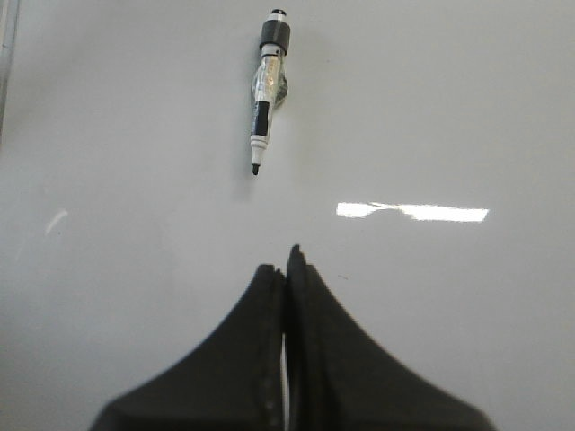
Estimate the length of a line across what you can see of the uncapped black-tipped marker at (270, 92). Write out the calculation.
Actual size ≈ 2.9 cm
Edges: (252, 90), (286, 94)
Size in pixels = √((286 − 252)² + (94 − 90)²) = 34 px
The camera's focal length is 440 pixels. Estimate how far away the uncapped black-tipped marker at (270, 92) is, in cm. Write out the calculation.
Distance from the camera = focal length × actual size ÷ size in pixels = 440 × 2.9 ÷ 34 = 37.5 cm
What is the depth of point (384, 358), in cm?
7.5
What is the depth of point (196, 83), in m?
0.369
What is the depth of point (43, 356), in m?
0.361
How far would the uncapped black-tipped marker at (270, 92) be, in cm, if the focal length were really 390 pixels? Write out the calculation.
Distance from the camera = focal length × actual size ÷ size in pixels = 390 × 2.9 ÷ 34 = 33.3 cm
